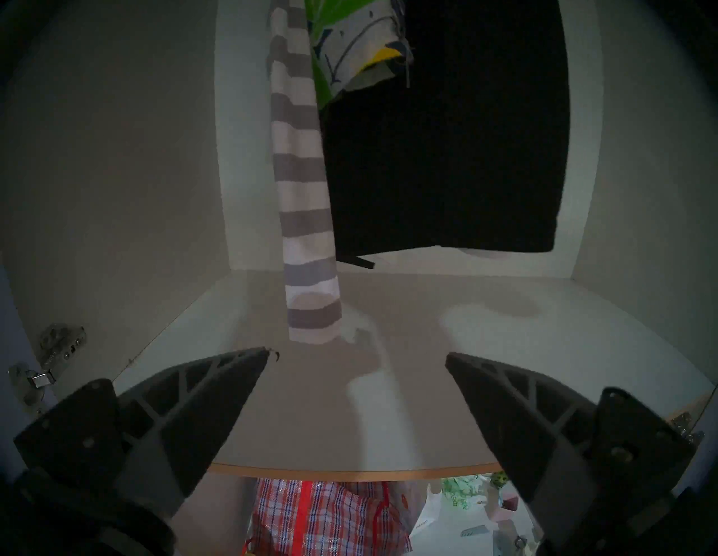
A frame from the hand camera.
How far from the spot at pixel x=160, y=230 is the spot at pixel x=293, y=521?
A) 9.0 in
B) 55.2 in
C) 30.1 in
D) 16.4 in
C
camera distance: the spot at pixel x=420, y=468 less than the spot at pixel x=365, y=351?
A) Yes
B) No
A
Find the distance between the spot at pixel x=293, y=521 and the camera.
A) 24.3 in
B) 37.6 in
A
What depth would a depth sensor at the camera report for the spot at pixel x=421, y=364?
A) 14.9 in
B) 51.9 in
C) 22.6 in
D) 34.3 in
A
